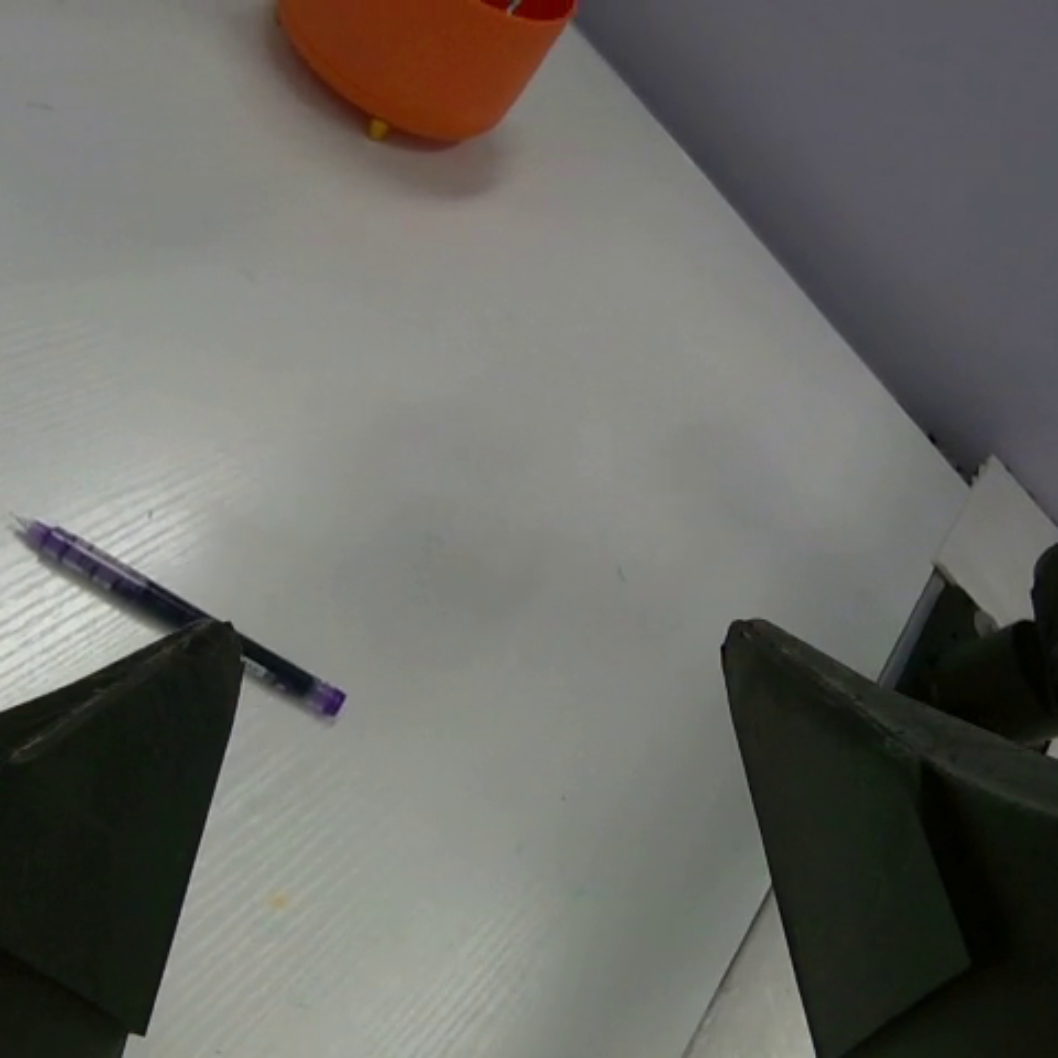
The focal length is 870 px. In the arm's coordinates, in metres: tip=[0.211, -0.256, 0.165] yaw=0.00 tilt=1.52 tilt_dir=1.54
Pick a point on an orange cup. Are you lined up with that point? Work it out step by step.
Orange cup: pixel (424, 49)
Where the gripper would land if lowered vertically: (237, 856)
Gap right in the picture ≈ 0.004 m
Gap up in the picture ≈ 0.370 m
Picture right, in the arm's axes = (cos(yaw), sin(yaw)) = (cos(0.00), sin(0.00)) = (1.000, 0.000)
Picture up, in the arm's axes = (-sin(yaw), cos(yaw)) = (0.000, 1.000)
Move = gap right × picture right + gap up × picture up = 0.004 × (1.000, 0.000) + 0.370 × (0.000, 1.000) = (0.004, 0.370) m
New position = tip + move = (0.211, -0.256) + (0.004, 0.370) = (0.215, 0.114) m
Length of the move = √(0.004² + 0.370²) = 0.370 m
Lined up (within 0.02 m)? 0.370 ≥ 0.02, so no
